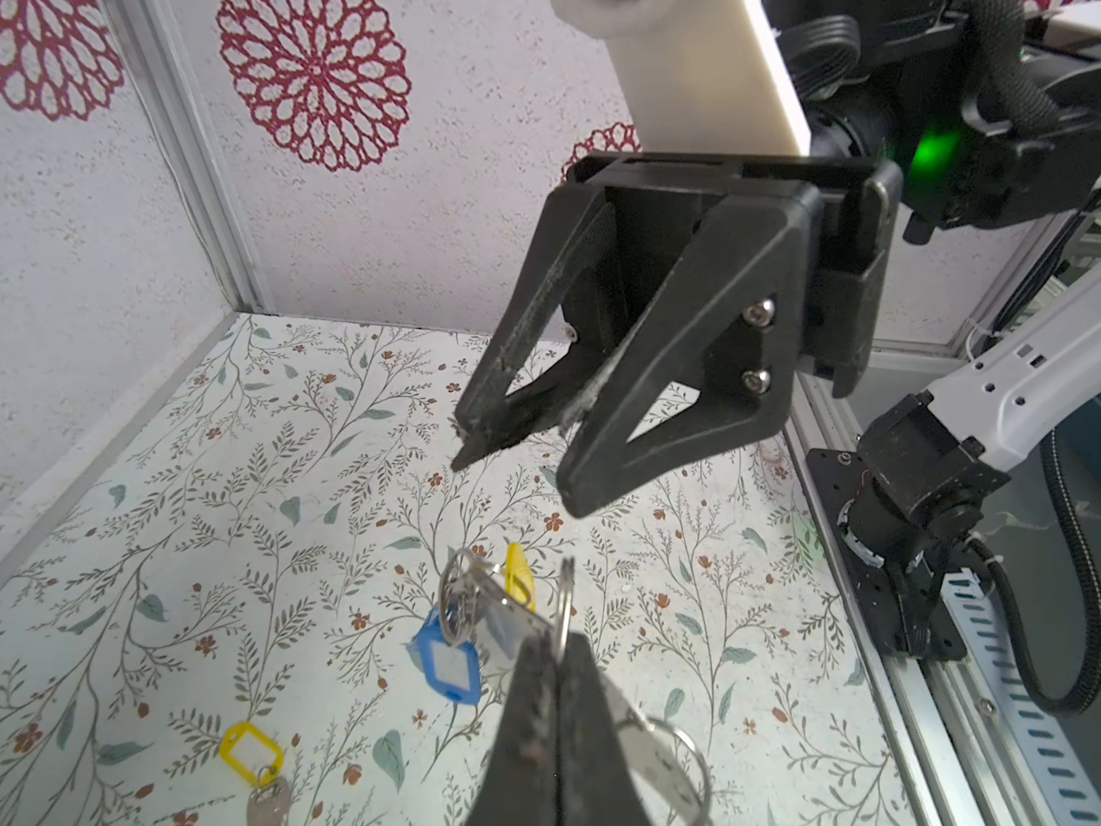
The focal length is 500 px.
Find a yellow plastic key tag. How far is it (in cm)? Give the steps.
Location: (253, 753)
Edges: (227, 731), (277, 777)
Span in the image = sqrt((277 - 227)^2 + (777 - 731)^2) = 68 px
True span ≈ 4.8 cm
Depth = focal length * true span / span in the image = 500 * 4.8 / 68 = 35.3 cm
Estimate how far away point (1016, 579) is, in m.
0.455
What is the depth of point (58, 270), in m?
0.484
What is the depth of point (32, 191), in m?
0.455
